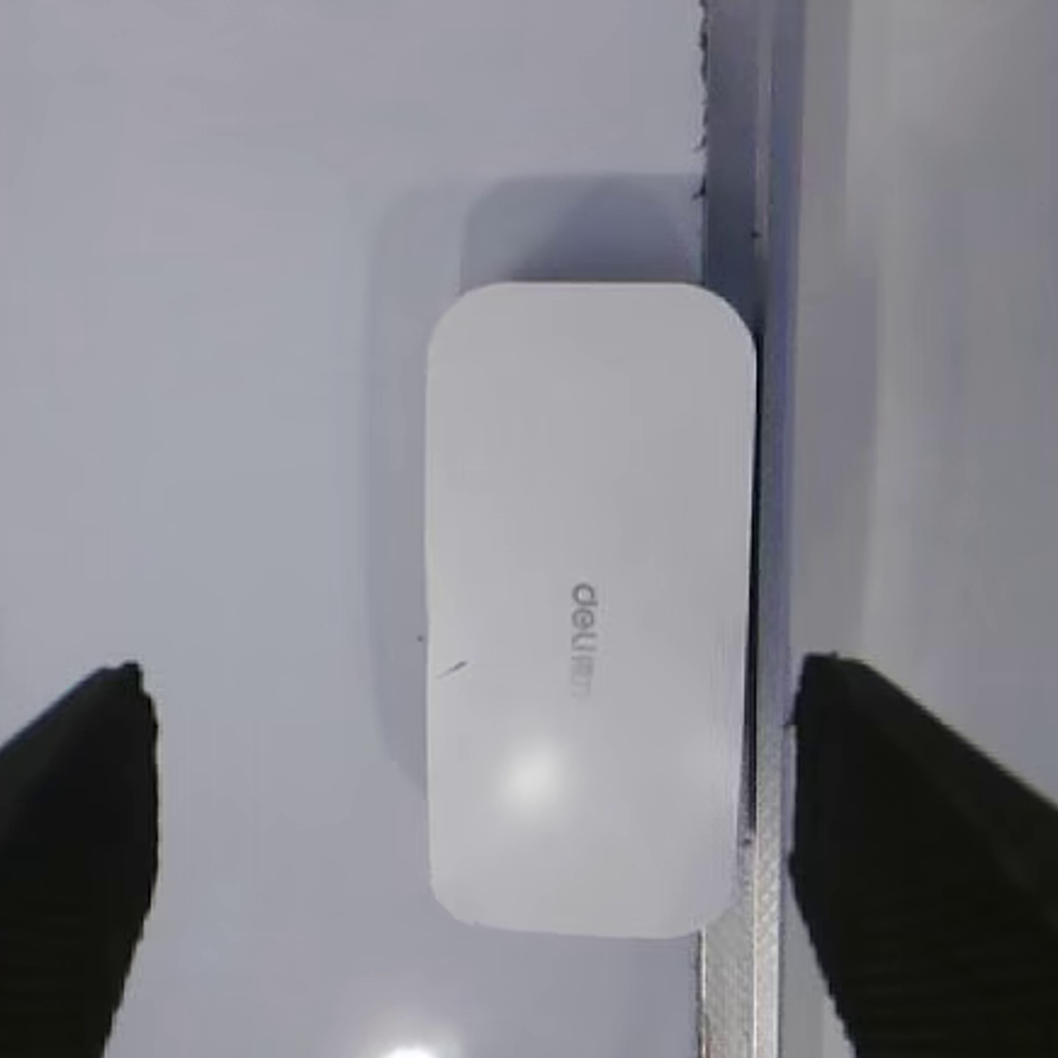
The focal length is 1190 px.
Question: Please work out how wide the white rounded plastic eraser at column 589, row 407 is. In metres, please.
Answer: About 0.059 metres.

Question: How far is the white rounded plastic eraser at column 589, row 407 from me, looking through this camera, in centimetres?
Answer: About 21.9 centimetres.

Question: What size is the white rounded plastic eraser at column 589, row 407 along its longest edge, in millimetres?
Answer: About 130 millimetres.

